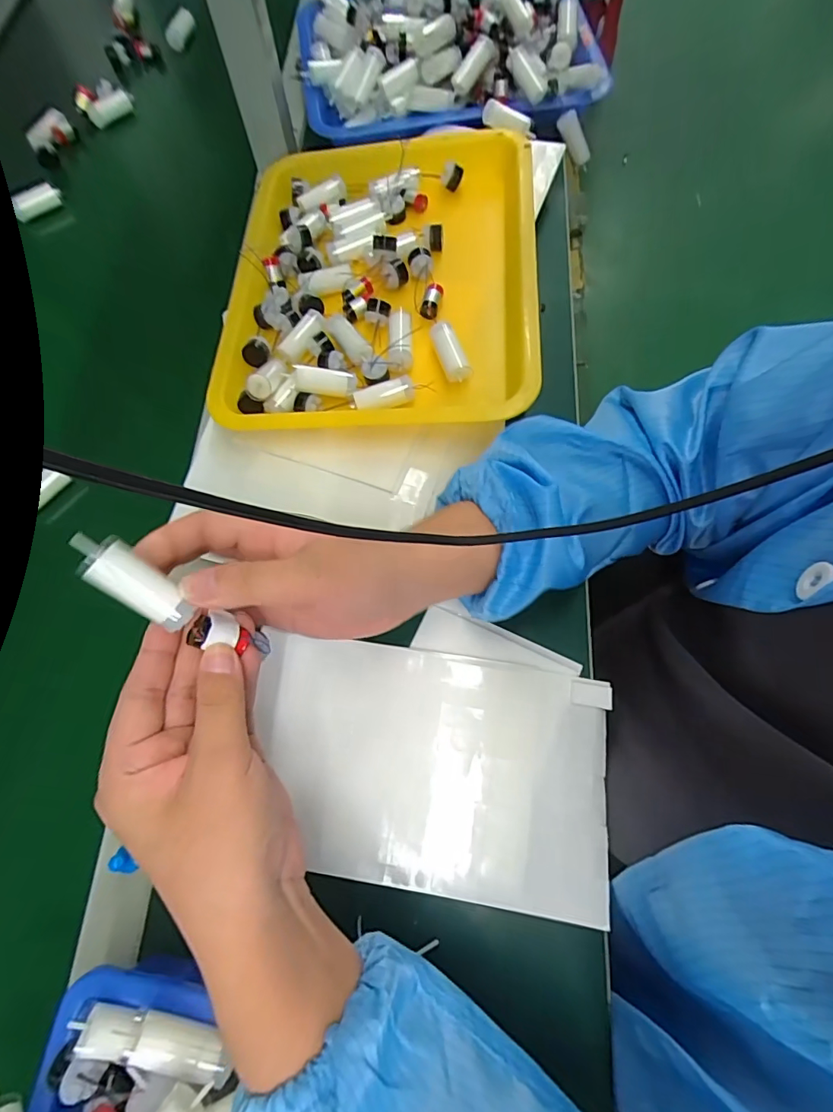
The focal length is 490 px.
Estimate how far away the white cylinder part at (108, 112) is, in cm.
58.6
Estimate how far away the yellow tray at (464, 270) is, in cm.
42.9
